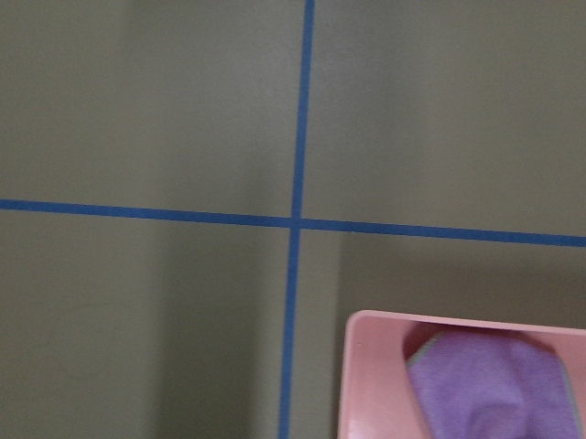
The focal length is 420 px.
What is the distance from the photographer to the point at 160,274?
0.416 meters

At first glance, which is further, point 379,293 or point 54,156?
point 54,156

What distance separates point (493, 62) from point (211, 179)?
312 millimetres

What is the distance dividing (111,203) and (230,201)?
0.395ft

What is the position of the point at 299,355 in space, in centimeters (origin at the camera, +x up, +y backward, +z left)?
(-13.1, -40.3, -0.5)

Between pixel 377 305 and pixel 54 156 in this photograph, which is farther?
pixel 54 156

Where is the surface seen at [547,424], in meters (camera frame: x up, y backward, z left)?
(-0.183, -0.371, -0.223)

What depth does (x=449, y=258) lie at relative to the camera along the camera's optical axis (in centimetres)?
41.1

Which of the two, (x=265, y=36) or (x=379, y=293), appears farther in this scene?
(x=265, y=36)

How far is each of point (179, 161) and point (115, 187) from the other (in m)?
0.069

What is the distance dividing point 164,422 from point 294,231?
0.218 m

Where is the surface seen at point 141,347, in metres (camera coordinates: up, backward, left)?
(-0.125, -0.407, 0.147)

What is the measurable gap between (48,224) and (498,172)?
0.452 m

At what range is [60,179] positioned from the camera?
43.1cm

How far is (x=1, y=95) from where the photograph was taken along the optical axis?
17.53 inches

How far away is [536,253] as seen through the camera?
409 mm

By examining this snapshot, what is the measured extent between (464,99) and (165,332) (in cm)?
37.8

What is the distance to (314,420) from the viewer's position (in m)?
0.395

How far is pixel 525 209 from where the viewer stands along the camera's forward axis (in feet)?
1.359

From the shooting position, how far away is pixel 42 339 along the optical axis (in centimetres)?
41.1

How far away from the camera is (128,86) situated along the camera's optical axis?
0.442 metres
